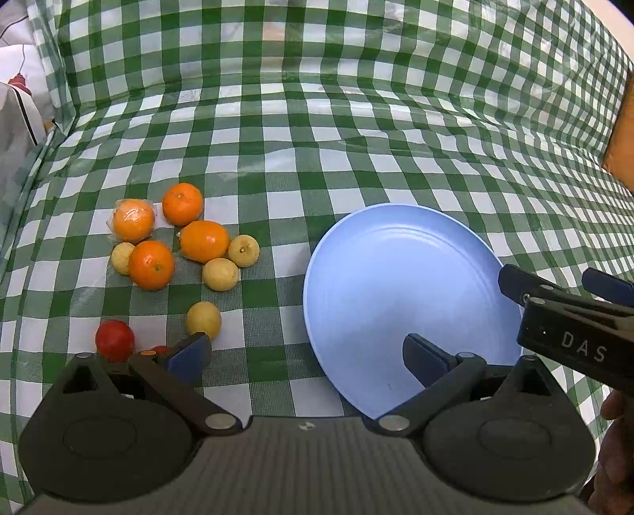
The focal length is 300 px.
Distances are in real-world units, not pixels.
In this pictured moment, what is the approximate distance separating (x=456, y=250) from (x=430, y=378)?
0.198m

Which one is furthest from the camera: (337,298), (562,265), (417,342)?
(562,265)

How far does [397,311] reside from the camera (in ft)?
0.768

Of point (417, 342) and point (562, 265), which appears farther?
point (562, 265)

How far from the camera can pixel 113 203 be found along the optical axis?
25.1 centimetres

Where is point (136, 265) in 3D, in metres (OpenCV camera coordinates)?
(-0.131, 0.001, 0.196)

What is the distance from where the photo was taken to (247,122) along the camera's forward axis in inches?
13.38

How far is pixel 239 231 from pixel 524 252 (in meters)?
0.337

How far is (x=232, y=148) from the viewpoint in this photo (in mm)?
309

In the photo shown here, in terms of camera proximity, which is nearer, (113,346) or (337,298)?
(113,346)

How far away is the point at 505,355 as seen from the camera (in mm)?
207

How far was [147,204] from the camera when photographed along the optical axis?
229 millimetres

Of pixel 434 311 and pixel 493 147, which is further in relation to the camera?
pixel 493 147

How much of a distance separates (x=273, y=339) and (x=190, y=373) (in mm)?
107

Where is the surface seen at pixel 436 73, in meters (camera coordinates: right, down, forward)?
(0.231, -0.346, 0.414)

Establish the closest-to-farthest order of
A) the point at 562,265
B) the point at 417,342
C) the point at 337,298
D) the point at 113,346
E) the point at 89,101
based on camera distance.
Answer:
the point at 417,342
the point at 113,346
the point at 337,298
the point at 562,265
the point at 89,101

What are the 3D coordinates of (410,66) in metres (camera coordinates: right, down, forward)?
(0.176, -0.342, 0.404)

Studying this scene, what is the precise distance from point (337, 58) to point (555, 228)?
429mm

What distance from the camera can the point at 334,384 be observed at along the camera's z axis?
176 mm

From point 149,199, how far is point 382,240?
232 millimetres

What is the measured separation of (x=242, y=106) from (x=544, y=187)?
20.01 inches

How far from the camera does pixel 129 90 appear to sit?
1.120 ft

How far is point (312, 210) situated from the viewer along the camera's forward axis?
278mm
